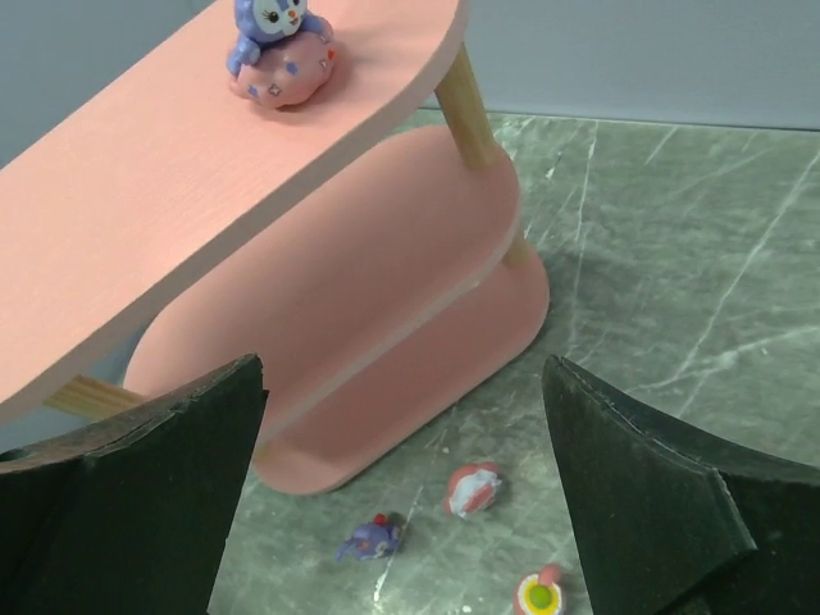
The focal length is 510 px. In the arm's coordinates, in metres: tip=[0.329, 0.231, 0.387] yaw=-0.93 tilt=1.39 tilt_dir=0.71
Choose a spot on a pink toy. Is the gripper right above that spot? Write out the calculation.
Pink toy: pixel (474, 483)
Spot straight below the gripper: (565, 513)
Gap right in the image ≈ -0.067 m
Gap up in the image ≈ 0.020 m
Image right, in the arm's axes = (cos(yaw), sin(yaw)) = (cos(-0.93), sin(-0.93)) = (0.598, -0.802)
Image up, in the arm's axes = (-sin(yaw), cos(yaw)) = (0.802, 0.598)
Move = gap right × image right + gap up × image up = -0.067 × (0.598, -0.802) + 0.020 × (0.802, 0.598) = (-0.024, 0.066) m
Goal = tip + move = (0.329, 0.231) + (-0.024, 0.066) = (0.305, 0.297) m
Length of the move = √((-0.024)² + 0.066²) = 0.070 m
Lined up (within 0.02 m)? 0.070 ≥ 0.02, so no
